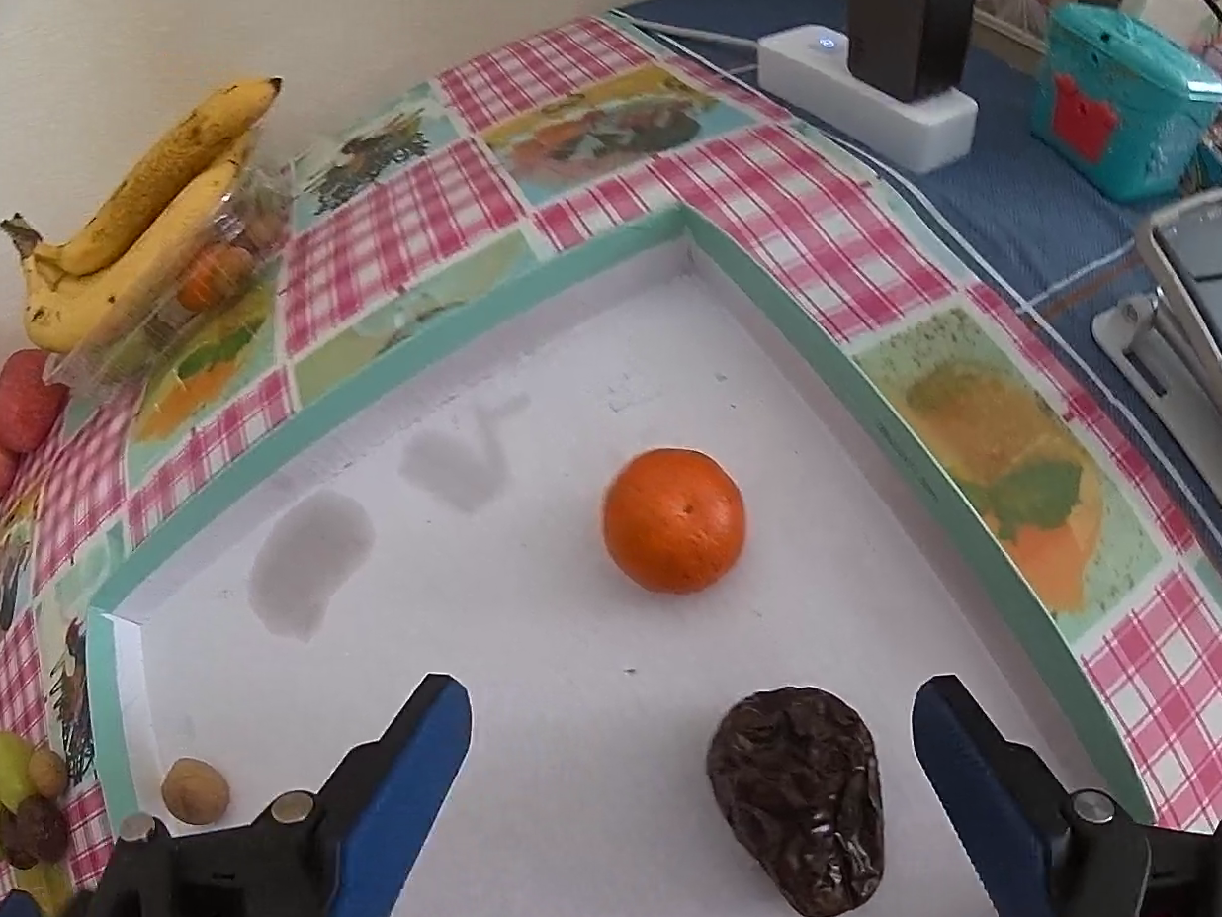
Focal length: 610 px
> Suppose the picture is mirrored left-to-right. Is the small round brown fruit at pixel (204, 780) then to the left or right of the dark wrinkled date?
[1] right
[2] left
[1]
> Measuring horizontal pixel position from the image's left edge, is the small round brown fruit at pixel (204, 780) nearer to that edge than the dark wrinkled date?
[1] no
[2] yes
[2]
